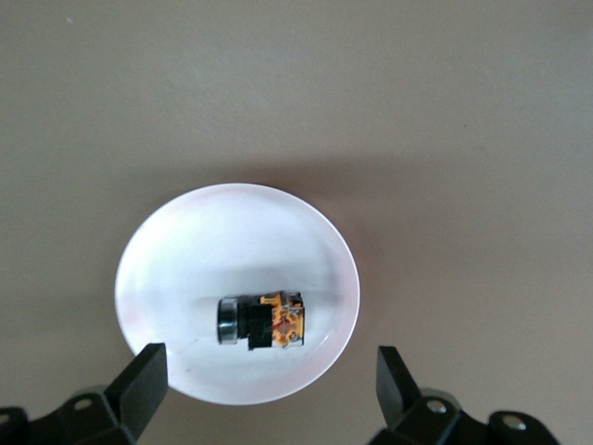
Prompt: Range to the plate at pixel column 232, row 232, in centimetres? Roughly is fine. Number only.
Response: 28

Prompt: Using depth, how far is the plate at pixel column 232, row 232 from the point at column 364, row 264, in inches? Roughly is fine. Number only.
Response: 4

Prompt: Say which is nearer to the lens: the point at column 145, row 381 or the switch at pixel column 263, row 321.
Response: point at column 145, row 381

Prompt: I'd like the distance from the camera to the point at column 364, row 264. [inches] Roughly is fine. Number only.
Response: 12

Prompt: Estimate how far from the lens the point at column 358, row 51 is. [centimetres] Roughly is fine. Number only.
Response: 25

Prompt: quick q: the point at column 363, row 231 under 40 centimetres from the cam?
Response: Yes

